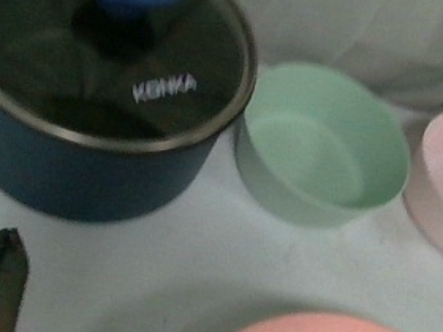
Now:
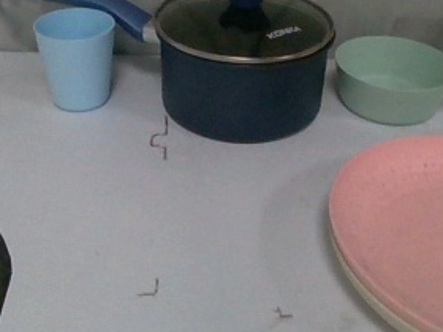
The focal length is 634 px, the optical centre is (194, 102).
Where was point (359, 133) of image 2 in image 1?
[243, 231]
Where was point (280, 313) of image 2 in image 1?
out of view
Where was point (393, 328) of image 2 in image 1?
out of view
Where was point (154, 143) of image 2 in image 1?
out of view
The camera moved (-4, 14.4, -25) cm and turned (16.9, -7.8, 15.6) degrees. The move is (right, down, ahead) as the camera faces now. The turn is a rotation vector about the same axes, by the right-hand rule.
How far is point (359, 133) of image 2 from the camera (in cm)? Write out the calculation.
In image 1: (243, 231)
Lens distortion: small
Without the rotation = (243, 231) rotated by (-16.9, 7.8, -15.6) degrees = (407, 415)
Shift in y = 415 - 133 = 282 px
Pixels from centre = 415 - 102 = 313 px
Depth = (focal length * move down - pixels from centre * move ahead) / shift = (634 * 14.4 - 313 * (-25)) / 282 = (9129.6 - (-7825)) / 282 = 16954.6 / 282 = 60.1 cm
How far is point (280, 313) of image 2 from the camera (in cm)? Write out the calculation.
In image 1: out of view, so can't triangulate
Estimated depth ~ 41.3 cm
